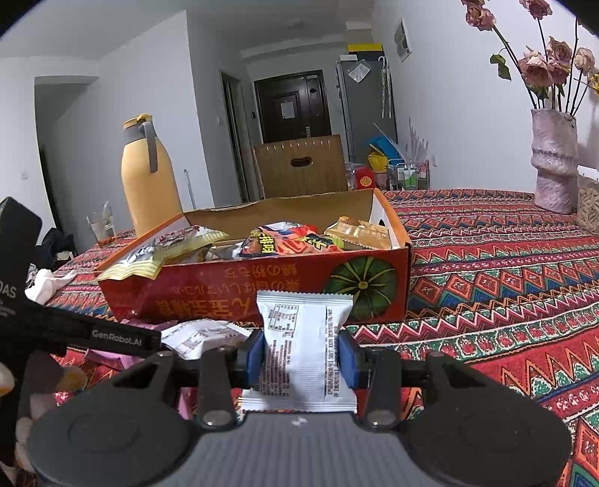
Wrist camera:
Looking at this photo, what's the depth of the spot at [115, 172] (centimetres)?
Its depth is about 268.9 centimetres.
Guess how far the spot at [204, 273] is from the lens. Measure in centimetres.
Depth: 22.4 centimetres.
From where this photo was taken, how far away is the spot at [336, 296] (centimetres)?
The depth is 16.7 centimetres.
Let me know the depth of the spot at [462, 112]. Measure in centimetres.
Maybe 106.2 centimetres.
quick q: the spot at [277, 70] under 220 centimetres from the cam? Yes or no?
No
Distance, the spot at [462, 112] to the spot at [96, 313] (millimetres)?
Straight line: 1586 millimetres.
